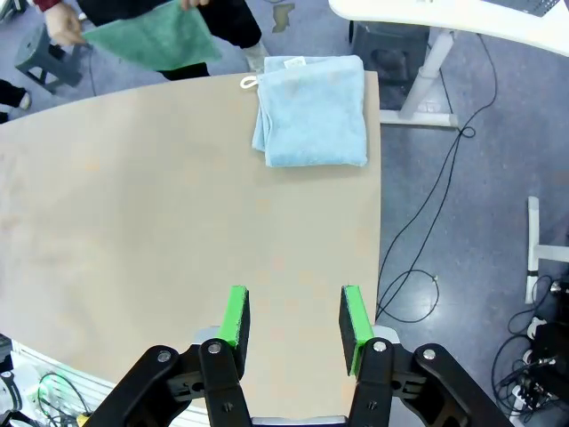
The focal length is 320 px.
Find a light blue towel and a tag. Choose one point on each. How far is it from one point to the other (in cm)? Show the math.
Light blue towel: pixel (311, 124), depth ≈ 47.3 cm
Tag: pixel (299, 61), depth ≈ 46.5 cm
Gap in the image plane ≈ 10.5 cm
Depth gap = 47.3 - 46.5 = 0.8 cm
Distance = √(gap in the image plane² + depth gap²) = √(10.5² + 0.8²) = 10.5 cm
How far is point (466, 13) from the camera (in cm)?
46.4
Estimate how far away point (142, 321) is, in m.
0.530
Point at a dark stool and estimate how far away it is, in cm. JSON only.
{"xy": [36, 52], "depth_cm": 125.5}
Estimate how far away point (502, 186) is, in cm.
124.4
